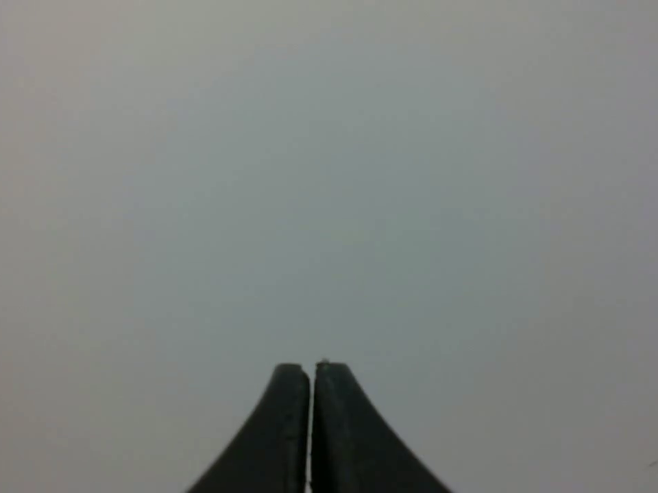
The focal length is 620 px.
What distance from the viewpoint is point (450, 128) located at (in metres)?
0.35

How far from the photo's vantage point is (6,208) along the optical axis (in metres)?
0.36

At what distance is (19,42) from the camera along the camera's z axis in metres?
0.35

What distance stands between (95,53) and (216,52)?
0.07 m

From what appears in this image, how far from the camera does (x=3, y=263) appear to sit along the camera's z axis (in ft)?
1.19

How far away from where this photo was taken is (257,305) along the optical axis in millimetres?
364

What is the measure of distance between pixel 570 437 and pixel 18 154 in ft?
1.18

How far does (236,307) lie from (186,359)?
45 mm

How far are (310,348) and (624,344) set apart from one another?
17.6cm

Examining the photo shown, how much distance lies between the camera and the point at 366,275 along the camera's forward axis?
14.24 inches

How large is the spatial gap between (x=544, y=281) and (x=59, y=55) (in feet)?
0.99

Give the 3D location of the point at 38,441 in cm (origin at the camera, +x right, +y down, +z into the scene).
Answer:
(-18.2, 12.3, 38.1)

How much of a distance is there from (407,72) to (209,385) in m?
0.22

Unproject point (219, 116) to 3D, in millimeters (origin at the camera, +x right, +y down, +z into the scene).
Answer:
(-63, -74, 353)

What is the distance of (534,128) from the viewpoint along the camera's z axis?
1.142ft

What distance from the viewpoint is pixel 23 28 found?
347 millimetres

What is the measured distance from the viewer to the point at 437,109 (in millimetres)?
352

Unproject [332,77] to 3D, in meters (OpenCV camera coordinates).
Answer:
(0.002, -0.095, 0.350)
